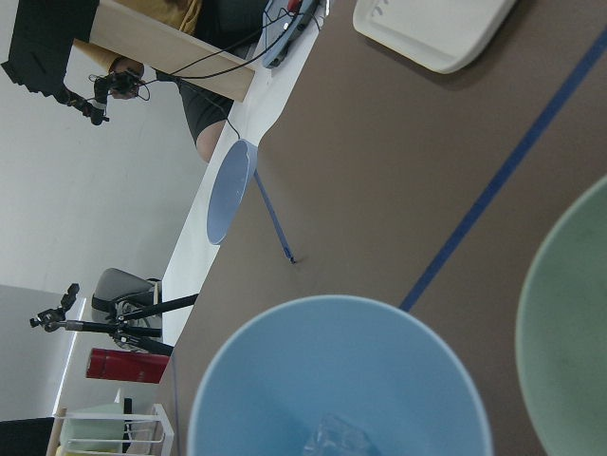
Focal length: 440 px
Q: What's the distance from my viewpoint to the surface at (391, 283)?
A: around 33.7 centimetres
Q: What's the range from the camera to the surface at (259, 47)?
A: around 115.4 centimetres
Q: From this vantage point, how far off is the surface at (366, 143)?
A: around 41.4 centimetres
Q: Looking at this photo, what's the depth of the surface at (102, 40)?
A: around 103.4 centimetres
